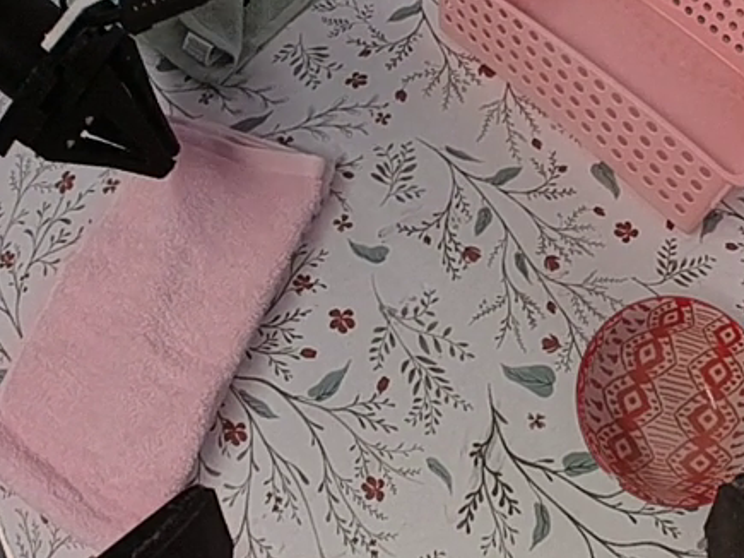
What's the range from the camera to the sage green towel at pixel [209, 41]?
Looks like 43.0cm.
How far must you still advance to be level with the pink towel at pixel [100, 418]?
Looks like 16.1cm.
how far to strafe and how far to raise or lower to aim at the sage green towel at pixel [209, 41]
Roughly 20.4cm to the left and 3.7cm up.
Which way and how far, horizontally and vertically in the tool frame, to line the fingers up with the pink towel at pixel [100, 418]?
To line the gripper up with the pink towel at pixel [100, 418] in its own frame, it should move 22.6cm to the left and 15.3cm down.
